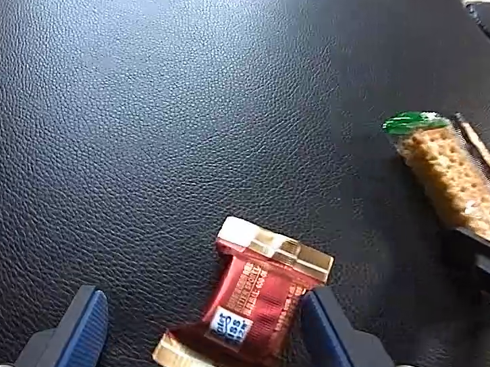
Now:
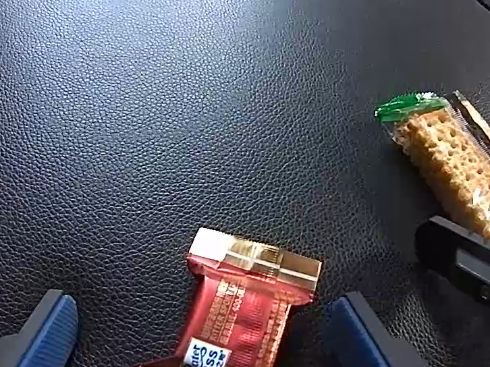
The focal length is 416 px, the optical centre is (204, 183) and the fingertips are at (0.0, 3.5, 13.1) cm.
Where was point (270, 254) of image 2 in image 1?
[290, 245]
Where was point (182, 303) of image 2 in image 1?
[204, 282]
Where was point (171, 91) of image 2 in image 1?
[200, 93]
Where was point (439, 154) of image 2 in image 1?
[439, 166]
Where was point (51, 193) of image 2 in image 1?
[86, 175]
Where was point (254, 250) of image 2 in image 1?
[275, 240]
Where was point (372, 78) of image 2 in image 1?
[381, 96]
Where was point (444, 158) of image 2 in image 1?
[443, 170]
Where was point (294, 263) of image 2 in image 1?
[309, 255]
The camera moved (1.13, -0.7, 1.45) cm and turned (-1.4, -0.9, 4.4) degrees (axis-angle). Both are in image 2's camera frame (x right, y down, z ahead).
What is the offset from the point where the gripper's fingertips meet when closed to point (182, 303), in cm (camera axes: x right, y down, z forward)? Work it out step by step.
Same point in image 1: (204, 282)
Lens distortion: small
Without the rotation = (204, 282) rotated by (1.4, 0.9, -4.4) degrees = (218, 271)
Shift in x = 218 − 182 = 36 px
Pixels from centre = 218 − 204 = 14 px
Depth = (focal length × move right − pixels from centre × move ahead) / shift = (416 × 1.13 − 14 × 1.45) / 36 = (470.08 − 20.3) / 36 = 449.78 / 36 = 12.5 cm
Right of the camera = (x − centre x) × depth / focal length = (182 − 204) × 12.5 / 416 = -0.7 cm
Down from the camera = (y − centre y) × depth / focal length = (303 − 183) × 12.5 / 416 = 3.6 cm
From the fingertips = (right, down, depth) − fingertips = (-0.7, 3.6, 12.5) − (0.0, 3.5, 13.1) = (-0.7, 0.1, -0.6) cm
Between the fingers? yes
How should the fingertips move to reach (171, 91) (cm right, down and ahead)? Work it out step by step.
Same point in image 1: (200, 93)
Lens distortion: small
Without the rotation = (200, 93) rotated by (1.4, 0.9, -4.4) degrees = (199, 83)
Shift in x = 199 − 171 = 28 px
Pixels from centre = 199 − 204 = -5 px
Depth = (focal length × move right − pixels from centre × move ahead) / shift = (416 × 1.13 − (-5) × 1.45) / 28 = (470.08 − (-7.25)) / 28 = 477.33 / 28 = 17.0 cm
Right of the camera = (x − centre x) × depth / focal length = (171 − 204) × 17.0 / 416 = -1.3 cm
Down from the camera = (y − centre y) × depth / focal length = (91 − 183) × 17.0 / 416 = -3.8 cm
From the fingertips = (right, down, depth) − fingertips = (-1.3, -3.8, 17.0) − (0.0, 3.5, 13.1) = (-1.3, -7.3, 3.9) cm
Between the fingers? no
